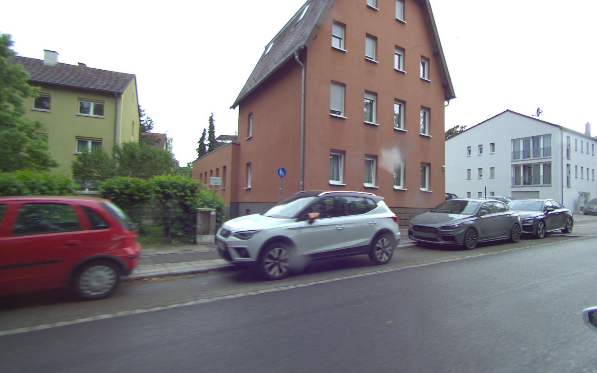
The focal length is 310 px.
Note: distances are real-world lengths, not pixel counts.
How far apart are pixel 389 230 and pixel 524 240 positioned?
230 inches

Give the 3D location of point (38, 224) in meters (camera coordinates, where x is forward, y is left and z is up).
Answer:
(4.77, 4.09, -0.54)

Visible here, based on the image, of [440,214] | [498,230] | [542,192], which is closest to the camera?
[440,214]

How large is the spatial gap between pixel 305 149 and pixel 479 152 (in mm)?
31879

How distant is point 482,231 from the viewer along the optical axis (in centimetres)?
924

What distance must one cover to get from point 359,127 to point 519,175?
1104 inches

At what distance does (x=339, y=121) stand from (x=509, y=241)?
309 inches

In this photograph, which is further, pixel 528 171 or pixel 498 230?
pixel 528 171

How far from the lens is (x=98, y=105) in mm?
26243

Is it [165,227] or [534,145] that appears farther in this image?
[534,145]

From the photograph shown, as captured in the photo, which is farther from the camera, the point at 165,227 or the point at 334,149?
the point at 334,149

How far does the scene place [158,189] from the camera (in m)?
10.6

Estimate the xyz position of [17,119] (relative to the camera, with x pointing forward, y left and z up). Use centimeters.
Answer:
(1153, 1067, 252)

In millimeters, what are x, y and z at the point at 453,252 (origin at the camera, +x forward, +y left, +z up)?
(7840, -3909, -1561)

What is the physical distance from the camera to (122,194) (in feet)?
35.1

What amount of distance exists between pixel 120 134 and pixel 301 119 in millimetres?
18506

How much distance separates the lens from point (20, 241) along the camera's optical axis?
3.86 m

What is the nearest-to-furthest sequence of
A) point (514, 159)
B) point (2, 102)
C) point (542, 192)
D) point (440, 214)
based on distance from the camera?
point (440, 214) → point (2, 102) → point (542, 192) → point (514, 159)

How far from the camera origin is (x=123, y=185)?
10.9 m

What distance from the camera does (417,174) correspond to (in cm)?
1650

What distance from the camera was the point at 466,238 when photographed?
8.81 metres

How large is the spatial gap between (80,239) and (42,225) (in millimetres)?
1046

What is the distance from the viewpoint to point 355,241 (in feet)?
20.7
